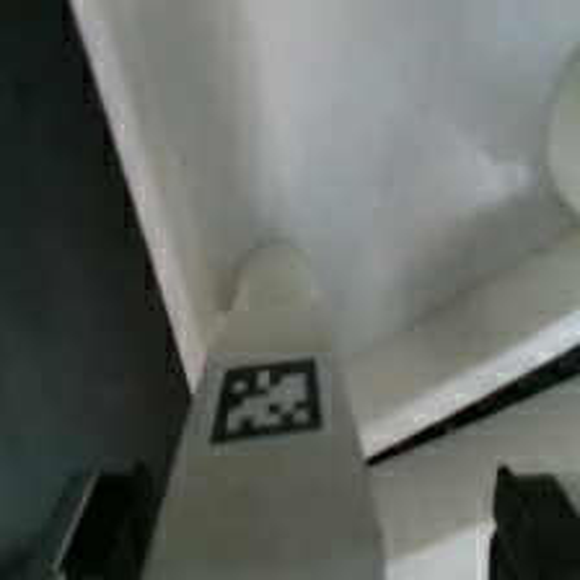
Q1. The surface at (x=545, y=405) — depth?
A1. The depth is 0.160 metres.

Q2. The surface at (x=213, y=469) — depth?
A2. The depth is 0.070 metres.

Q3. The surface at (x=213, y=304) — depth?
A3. The depth is 0.144 metres.

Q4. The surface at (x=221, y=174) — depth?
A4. The depth is 0.138 metres.

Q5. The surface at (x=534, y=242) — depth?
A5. The depth is 0.150 metres.

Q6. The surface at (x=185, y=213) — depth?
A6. The depth is 0.134 metres.

